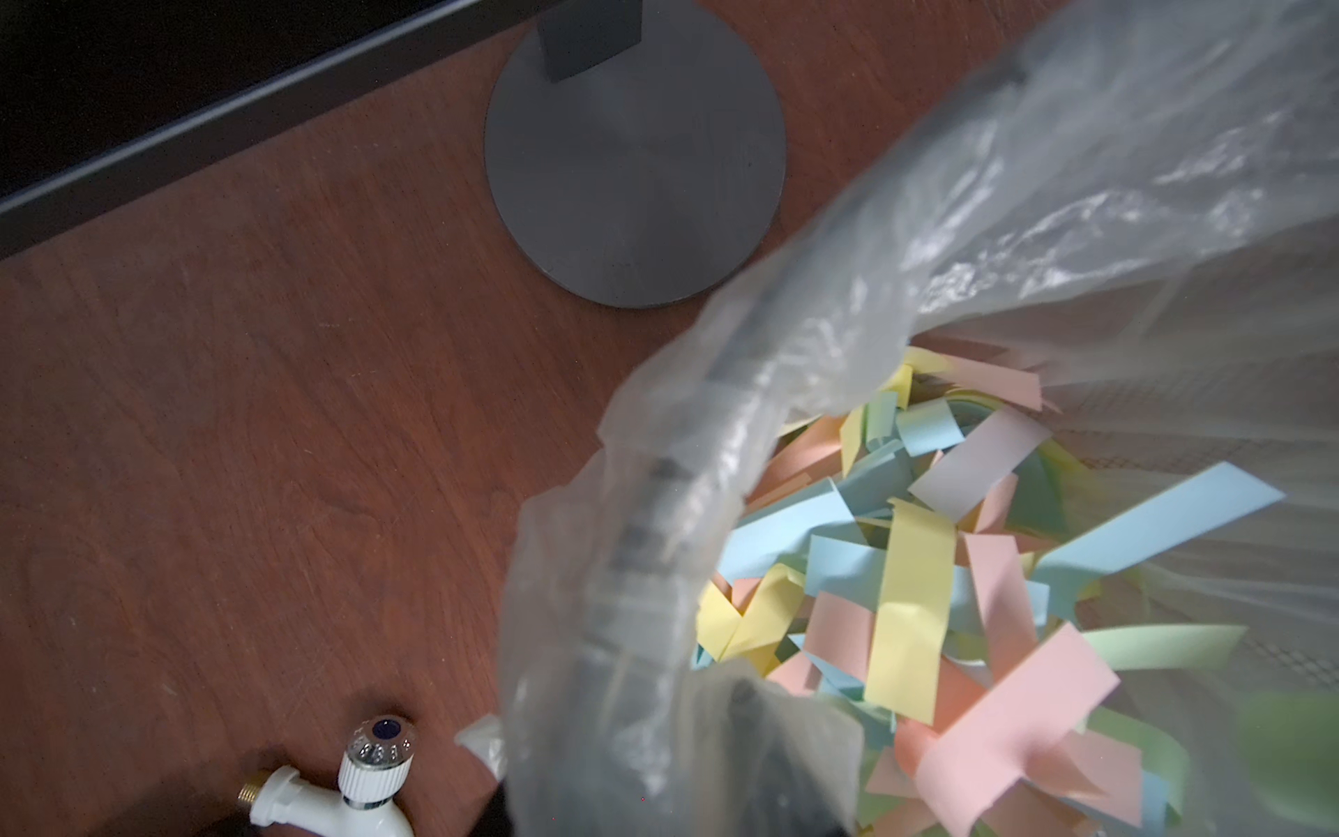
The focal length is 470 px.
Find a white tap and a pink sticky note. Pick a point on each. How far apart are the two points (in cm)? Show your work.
White tap: pixel (379, 736), depth ≈ 27.0 cm
Pink sticky note: pixel (1006, 437), depth ≈ 17.6 cm
Gap in the image plane ≈ 33.4 cm
Depth gap = 27.0 − 17.6 = 9.4 cm
Straight-line distance = √(gap in the image plane² + depth gap²) = √(33.4² + 9.4²) = 34.7 cm
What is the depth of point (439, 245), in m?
0.301
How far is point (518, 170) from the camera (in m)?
0.299
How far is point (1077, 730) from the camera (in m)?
0.137
